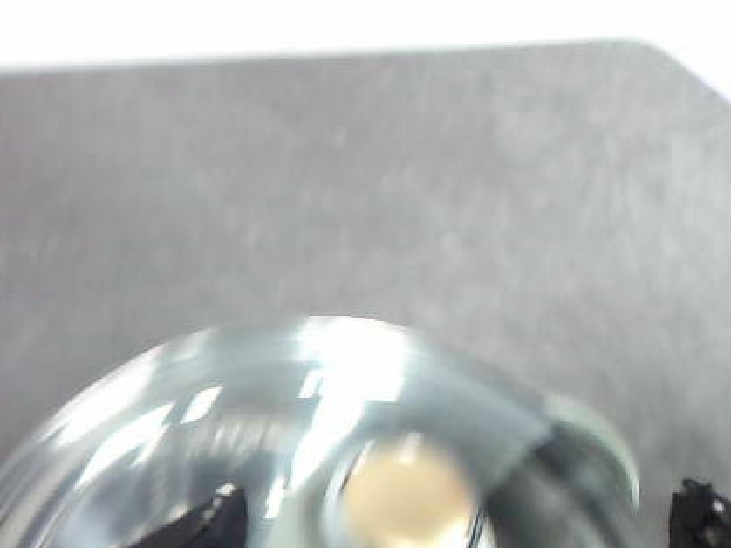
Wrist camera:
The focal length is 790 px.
How far forward until the jaws are level with the knob @ x=400, y=541, in millimeters? Return JSON. -> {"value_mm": 69}
Robot, how far up or down in your own frame do you need to shift to line up with the knob @ x=400, y=541, in millimeters? Return JSON. Positive means up. -> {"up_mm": -53}
How far do the fingertips need to slide left or right to match up with the knob @ x=400, y=541, in millimeters? Return JSON. Count right as positive. -> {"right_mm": -17}
